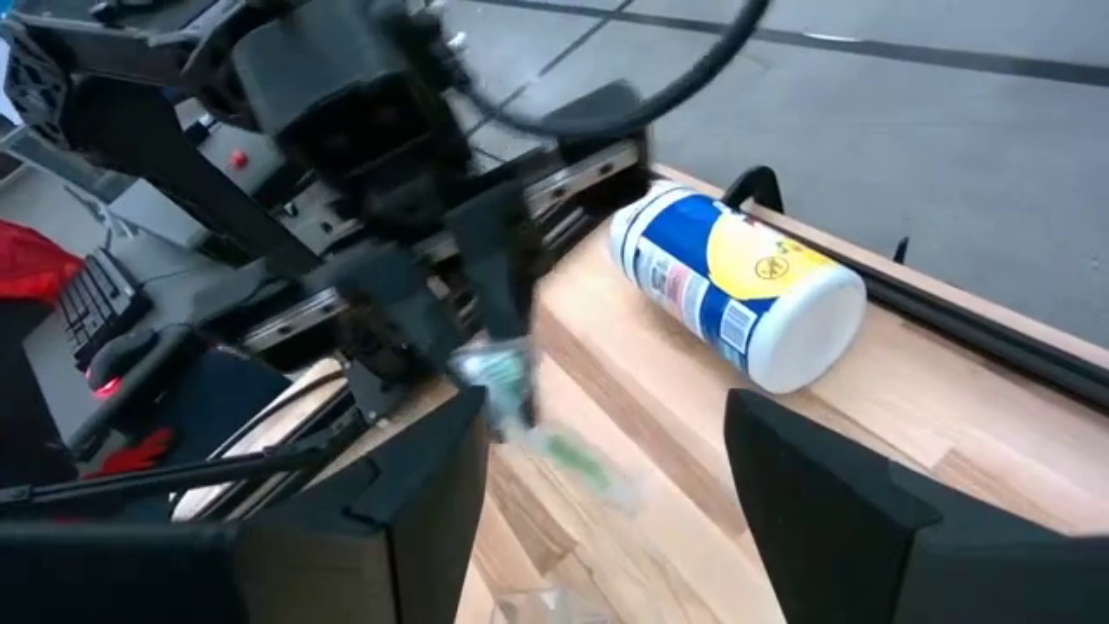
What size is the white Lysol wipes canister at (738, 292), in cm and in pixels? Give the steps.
Physical span ≈ 22.7 cm
Edges: (611, 224), (845, 349)
Span in pixels = √((845 − 611)² + (349 − 224)²) = 265 px
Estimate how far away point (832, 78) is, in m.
2.030
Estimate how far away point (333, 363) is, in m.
0.751
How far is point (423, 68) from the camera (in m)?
0.178
